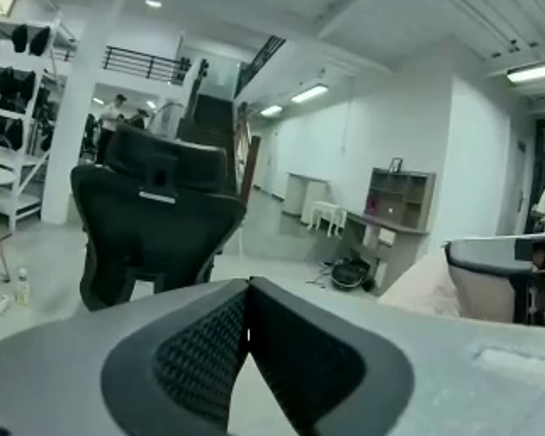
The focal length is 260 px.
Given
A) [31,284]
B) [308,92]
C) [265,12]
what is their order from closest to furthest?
[31,284], [265,12], [308,92]

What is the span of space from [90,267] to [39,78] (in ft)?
6.102

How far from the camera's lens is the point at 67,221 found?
2386 mm

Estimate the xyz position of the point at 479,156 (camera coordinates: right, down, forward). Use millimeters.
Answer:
(2464, -576, 2584)

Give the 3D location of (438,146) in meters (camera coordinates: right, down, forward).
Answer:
(1.818, -0.679, 2.483)

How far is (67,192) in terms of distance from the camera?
217.8 centimetres

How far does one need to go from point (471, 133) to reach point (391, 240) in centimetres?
152.9

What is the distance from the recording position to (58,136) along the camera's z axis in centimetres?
197.6

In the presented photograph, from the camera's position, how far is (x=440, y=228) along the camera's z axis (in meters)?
2.572

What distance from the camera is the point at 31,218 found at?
2.108 meters

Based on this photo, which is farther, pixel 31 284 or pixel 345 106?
pixel 345 106

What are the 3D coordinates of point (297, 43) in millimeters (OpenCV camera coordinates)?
(359, -2125, 2679)

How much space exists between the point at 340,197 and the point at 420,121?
176.4 cm

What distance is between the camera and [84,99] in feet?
6.541

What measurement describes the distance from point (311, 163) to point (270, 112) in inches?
51.29

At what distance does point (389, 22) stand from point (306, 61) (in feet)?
5.259

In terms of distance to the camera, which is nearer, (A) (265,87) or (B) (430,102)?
(B) (430,102)

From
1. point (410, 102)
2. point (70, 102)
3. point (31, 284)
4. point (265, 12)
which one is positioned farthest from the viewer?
point (410, 102)

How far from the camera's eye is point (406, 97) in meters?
2.866

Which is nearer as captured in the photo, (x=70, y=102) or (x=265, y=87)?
(x=70, y=102)

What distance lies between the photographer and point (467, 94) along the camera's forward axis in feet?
7.703

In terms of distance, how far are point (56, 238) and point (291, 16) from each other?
3.475 m

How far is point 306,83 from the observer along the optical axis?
165.98 inches
